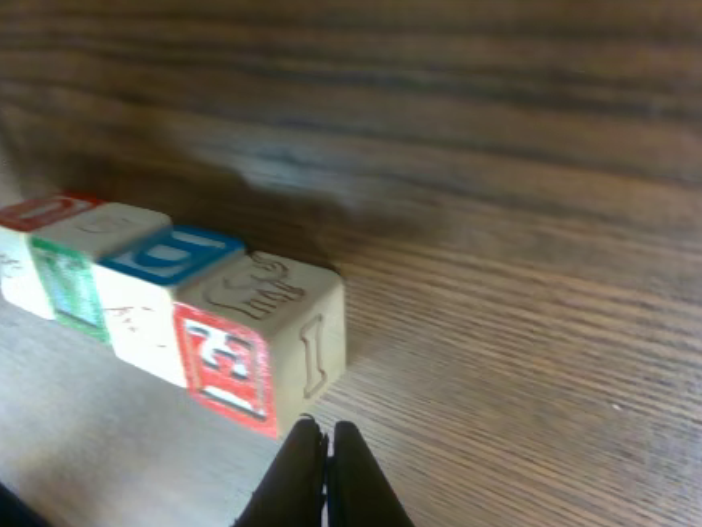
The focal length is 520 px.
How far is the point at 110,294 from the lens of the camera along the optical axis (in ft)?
0.42

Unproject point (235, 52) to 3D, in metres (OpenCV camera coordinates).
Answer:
(-0.027, -0.049, 0.117)

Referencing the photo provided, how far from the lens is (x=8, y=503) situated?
16.16 inches

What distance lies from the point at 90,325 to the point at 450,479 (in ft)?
0.34

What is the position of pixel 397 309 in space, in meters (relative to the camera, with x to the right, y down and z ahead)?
(0.011, 0.011, 0.123)

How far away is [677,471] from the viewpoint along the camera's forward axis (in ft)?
0.34

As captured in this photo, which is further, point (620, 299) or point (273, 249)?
point (273, 249)

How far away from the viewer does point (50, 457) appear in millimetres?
310

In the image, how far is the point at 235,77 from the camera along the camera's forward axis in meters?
0.12

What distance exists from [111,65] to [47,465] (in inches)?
11.25

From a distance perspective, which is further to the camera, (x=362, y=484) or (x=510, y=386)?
(x=510, y=386)

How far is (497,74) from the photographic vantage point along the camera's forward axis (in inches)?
3.59

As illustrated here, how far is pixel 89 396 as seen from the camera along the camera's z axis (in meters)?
0.24

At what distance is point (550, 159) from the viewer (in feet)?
0.30

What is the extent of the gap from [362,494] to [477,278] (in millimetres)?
56

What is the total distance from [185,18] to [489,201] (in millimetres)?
83

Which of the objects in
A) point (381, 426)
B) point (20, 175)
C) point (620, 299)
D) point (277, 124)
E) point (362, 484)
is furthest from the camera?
point (20, 175)

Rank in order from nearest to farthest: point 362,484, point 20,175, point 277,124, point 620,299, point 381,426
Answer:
point 362,484 < point 620,299 < point 277,124 < point 381,426 < point 20,175

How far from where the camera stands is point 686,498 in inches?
4.12

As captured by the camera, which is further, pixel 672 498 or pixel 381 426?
pixel 381 426

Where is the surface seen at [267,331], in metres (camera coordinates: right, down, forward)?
(-0.017, 0.014, 0.105)
